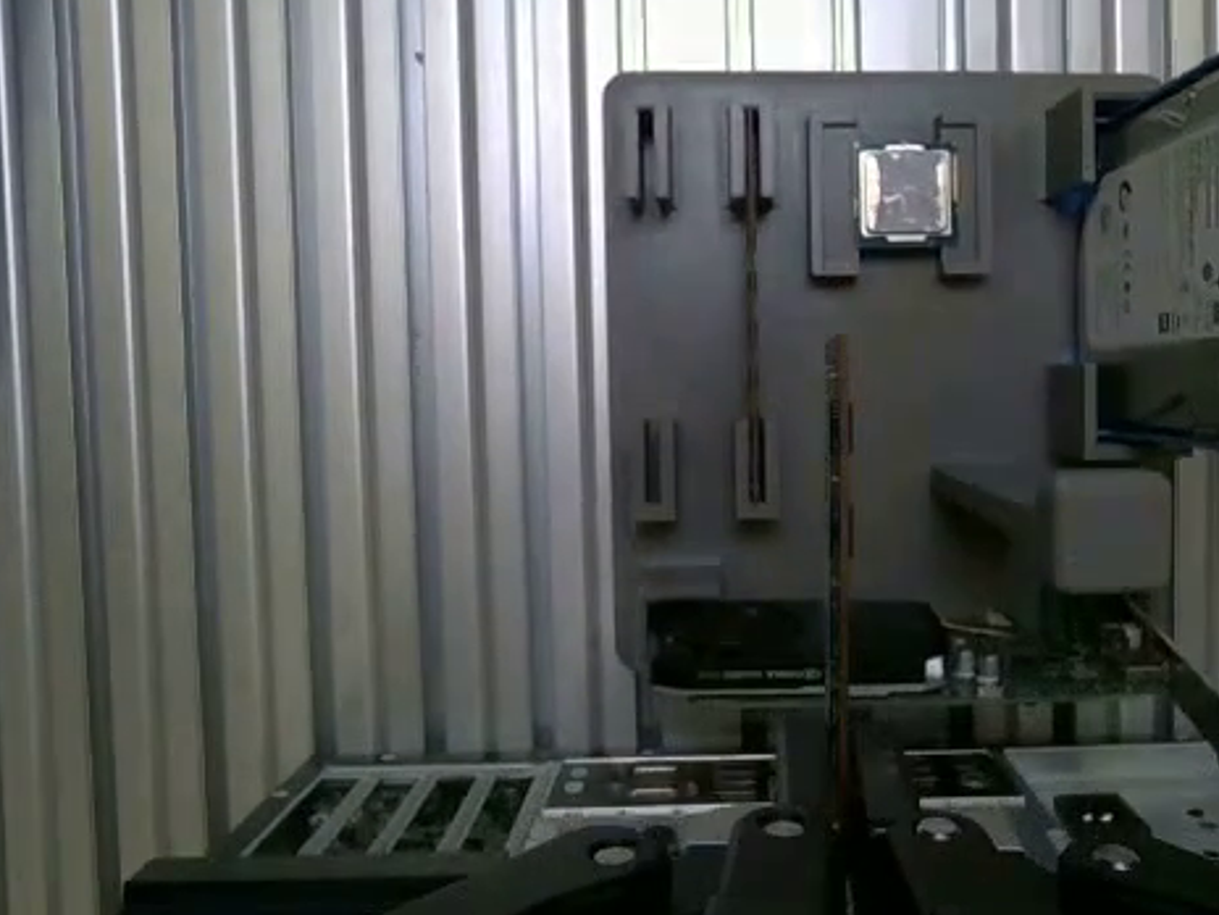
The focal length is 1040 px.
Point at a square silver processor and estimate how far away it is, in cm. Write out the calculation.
Location: (905, 182)
Opposite edges: (906, 145), (906, 243)
Apparent size = 243 - 145 = 98 px
True size: about 3.4 cm
Distance = focal length * true size / apparent size = 1040 * 3.4 / 98 = 36.1 cm
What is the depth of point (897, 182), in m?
0.361
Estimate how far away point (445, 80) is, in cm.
37.0
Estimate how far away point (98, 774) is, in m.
0.374
